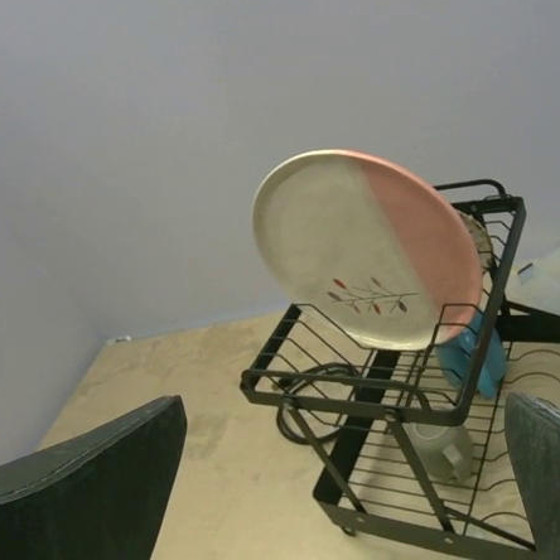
Question: What's the remaining forward stroke to the large round cream-and-pink plate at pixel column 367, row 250? In m, please. Just the number.
Answer: 0.263

Question: Lateral offset direction of the large round cream-and-pink plate relative to the TCP: left or right?
Answer: right

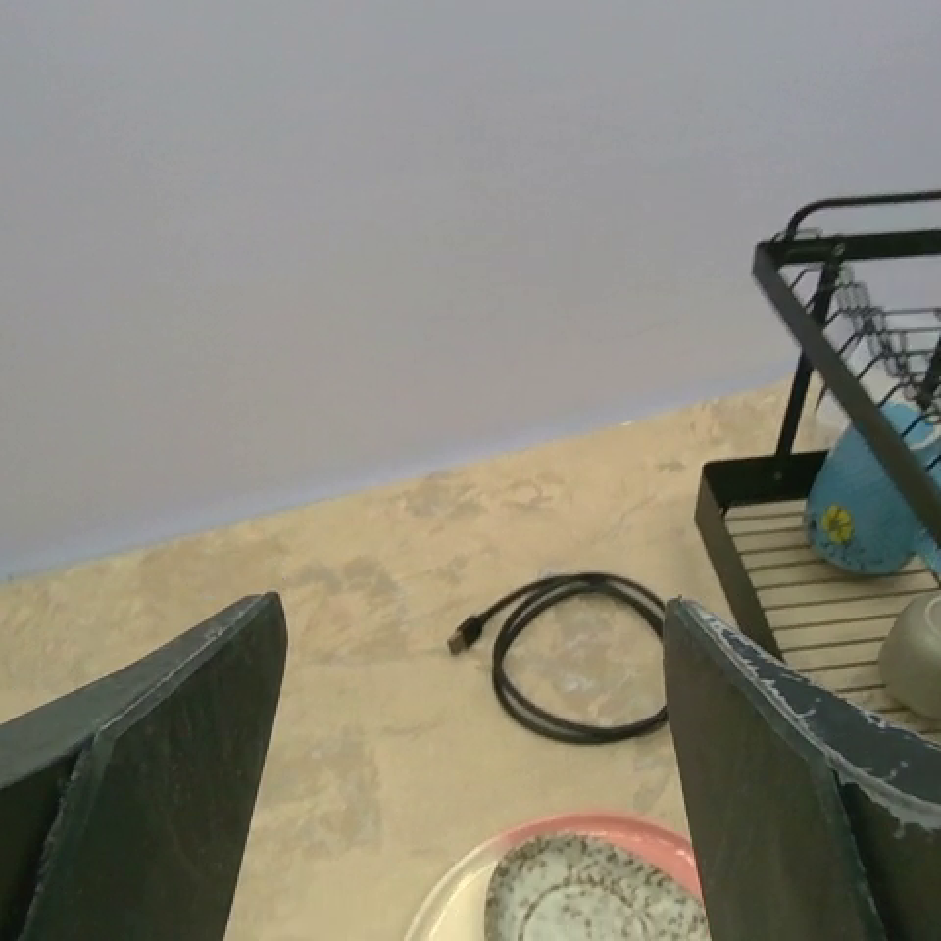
Question: What's the remaining forward stroke to the grey speckled oval dish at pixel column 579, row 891? In m, please. Just the number.
Answer: 0.052

Question: Lateral offset direction of the grey speckled oval dish relative to the TCP: left or right?
Answer: right

